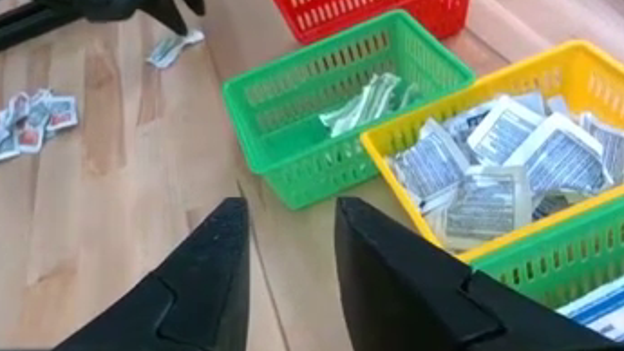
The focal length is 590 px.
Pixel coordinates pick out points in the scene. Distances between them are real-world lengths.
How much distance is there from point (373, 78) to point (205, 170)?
0.154 metres

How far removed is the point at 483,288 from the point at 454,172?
0.277 meters

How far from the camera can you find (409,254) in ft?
0.287

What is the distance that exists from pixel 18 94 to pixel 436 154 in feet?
1.574

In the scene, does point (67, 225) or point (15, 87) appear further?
point (15, 87)

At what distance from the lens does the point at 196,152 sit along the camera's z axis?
48.2 cm

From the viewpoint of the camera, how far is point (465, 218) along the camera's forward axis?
333 mm

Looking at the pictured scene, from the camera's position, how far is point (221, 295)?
71mm

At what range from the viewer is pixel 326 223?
1.306ft

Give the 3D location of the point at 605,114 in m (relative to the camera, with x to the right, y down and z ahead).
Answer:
(0.176, -0.038, 0.373)

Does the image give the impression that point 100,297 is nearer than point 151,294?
No

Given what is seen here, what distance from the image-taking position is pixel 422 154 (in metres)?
0.358

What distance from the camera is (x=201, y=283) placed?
7.3 cm

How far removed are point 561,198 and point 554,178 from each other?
0.42 inches

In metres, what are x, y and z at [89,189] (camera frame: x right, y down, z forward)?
(-0.190, 0.012, 0.484)

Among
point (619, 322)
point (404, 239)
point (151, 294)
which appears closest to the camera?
point (151, 294)

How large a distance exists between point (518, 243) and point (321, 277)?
127 millimetres

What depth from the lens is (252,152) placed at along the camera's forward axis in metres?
0.378

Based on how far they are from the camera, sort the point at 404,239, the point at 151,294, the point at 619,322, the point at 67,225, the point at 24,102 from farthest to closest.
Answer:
the point at 24,102, the point at 67,225, the point at 619,322, the point at 404,239, the point at 151,294

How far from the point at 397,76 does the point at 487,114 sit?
5.35 inches

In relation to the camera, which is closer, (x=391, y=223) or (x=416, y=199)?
(x=391, y=223)

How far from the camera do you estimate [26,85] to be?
0.641 metres

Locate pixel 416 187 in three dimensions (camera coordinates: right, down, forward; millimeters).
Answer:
(60, 6, 354)
